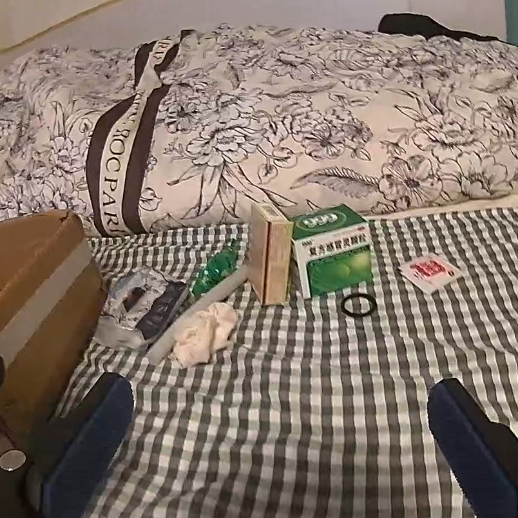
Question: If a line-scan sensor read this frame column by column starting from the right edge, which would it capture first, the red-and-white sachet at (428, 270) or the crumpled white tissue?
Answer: the red-and-white sachet

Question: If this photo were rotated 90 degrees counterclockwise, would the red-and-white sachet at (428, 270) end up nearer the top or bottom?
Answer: top

